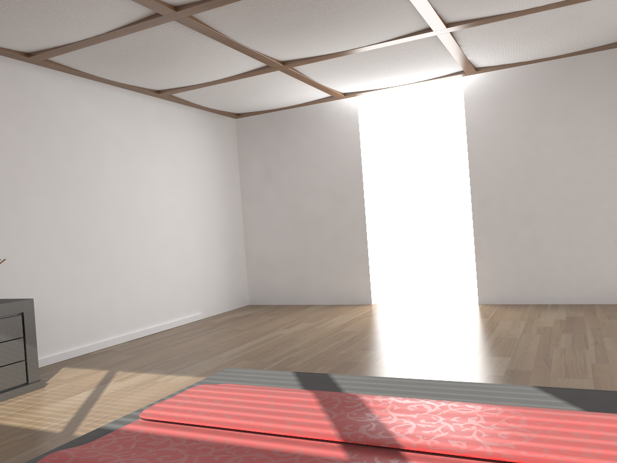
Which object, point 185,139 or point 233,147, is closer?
point 185,139

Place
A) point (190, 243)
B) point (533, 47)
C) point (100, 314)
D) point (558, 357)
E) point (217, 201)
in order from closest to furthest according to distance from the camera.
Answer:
point (558, 357), point (533, 47), point (100, 314), point (190, 243), point (217, 201)

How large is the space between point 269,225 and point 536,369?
4168 millimetres

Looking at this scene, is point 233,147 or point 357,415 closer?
point 357,415

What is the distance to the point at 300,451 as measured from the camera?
146cm

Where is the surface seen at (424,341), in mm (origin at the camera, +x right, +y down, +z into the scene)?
(903, 856, 4158)

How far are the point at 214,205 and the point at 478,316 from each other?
3.28m

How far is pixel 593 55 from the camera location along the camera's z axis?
516 centimetres

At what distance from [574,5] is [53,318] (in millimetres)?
4615

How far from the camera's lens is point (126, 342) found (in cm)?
500

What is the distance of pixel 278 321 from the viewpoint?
5.59m

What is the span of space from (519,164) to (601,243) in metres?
1.09

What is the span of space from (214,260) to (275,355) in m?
2.57

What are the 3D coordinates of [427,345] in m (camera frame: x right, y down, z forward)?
(0.89, 0.86, 4.01)

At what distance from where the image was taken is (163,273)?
18.3 feet

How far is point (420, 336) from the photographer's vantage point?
4341 mm

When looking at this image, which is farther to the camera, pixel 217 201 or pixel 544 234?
pixel 217 201

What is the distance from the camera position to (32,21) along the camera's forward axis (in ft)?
10.7

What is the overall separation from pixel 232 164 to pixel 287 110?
0.99m

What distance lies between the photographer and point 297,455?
4.71 feet

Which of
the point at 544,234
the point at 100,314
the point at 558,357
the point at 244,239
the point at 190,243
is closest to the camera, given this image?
the point at 558,357

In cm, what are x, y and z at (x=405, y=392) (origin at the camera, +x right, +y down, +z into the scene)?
(36, 60, 198)

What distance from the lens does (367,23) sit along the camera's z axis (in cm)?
372
